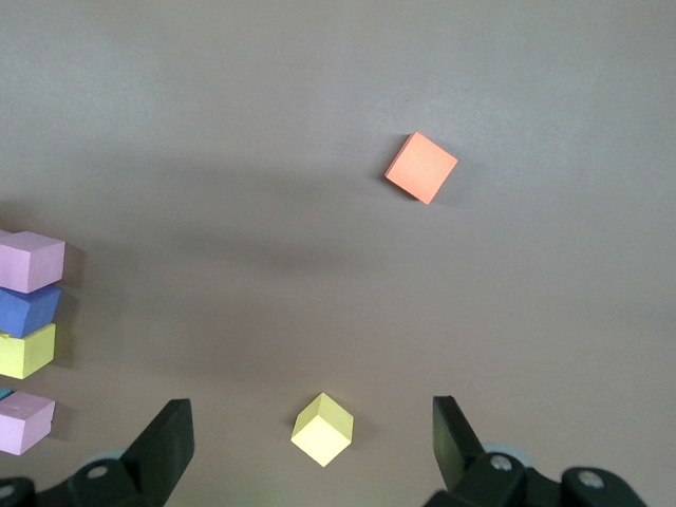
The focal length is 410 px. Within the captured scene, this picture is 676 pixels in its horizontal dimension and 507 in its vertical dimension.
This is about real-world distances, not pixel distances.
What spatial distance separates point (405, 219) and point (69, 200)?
474 mm

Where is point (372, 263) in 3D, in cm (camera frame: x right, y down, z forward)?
(4.4, 1.2, 56.5)

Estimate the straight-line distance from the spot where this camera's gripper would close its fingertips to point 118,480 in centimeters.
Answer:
7.8

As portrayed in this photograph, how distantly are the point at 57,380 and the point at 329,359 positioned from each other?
1.451 feet

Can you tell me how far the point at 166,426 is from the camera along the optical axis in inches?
5.06

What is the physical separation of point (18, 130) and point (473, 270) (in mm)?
654

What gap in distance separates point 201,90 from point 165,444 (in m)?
0.502

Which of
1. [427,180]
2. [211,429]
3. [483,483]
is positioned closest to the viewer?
[483,483]

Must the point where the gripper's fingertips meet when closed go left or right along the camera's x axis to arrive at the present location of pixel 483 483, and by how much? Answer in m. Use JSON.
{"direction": "right", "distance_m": 0.045}

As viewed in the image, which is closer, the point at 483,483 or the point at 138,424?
the point at 483,483

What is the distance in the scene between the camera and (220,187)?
0.555 meters

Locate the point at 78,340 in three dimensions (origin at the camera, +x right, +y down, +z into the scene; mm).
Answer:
(-407, 133, 629)

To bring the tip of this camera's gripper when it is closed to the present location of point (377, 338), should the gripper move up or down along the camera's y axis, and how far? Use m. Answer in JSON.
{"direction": "down", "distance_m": 0.061}

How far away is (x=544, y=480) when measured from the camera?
10.6 centimetres

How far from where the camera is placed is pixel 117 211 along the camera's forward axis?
22.62 inches

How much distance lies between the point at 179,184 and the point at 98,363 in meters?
0.321

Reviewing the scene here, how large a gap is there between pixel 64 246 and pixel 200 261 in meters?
0.205

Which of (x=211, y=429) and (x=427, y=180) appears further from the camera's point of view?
(x=211, y=429)

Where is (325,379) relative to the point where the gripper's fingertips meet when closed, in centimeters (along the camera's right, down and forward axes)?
(-1.1, 12.7, 44.9)

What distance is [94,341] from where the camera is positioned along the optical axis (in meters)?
0.628

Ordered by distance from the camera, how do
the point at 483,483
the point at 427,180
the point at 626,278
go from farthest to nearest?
the point at 626,278
the point at 427,180
the point at 483,483

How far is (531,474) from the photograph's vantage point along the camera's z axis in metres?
0.103

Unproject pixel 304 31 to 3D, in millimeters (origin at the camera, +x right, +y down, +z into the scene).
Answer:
(-44, -277, 501)

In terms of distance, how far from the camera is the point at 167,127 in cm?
54.2

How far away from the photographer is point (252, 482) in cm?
66.8

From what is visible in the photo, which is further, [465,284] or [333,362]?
[333,362]

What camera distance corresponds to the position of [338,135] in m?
0.528
